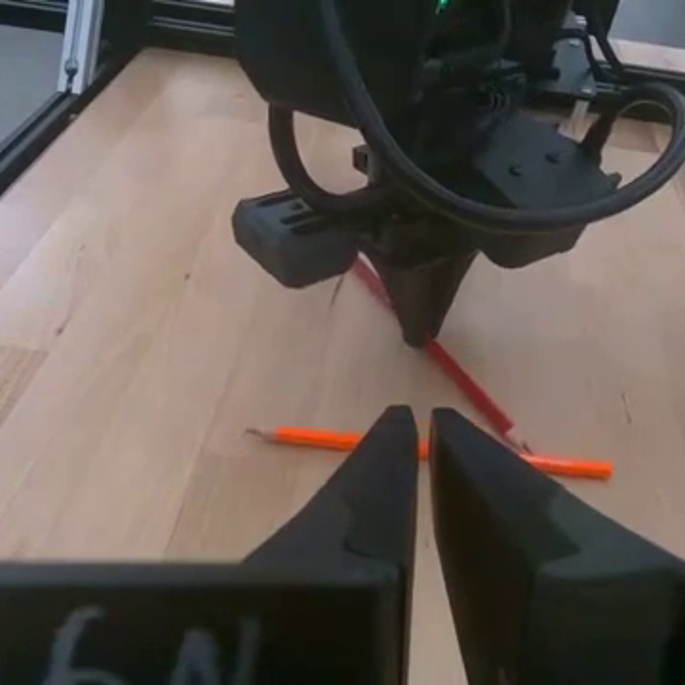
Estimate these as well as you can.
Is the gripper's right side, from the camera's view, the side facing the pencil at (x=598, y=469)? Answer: yes
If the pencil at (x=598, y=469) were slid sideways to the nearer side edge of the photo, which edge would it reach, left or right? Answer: right
